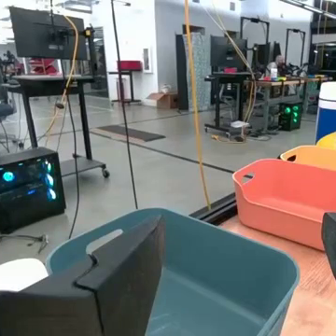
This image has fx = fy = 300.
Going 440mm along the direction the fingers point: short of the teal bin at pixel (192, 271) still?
Nope.
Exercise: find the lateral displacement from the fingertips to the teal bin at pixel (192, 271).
Left: 3cm.
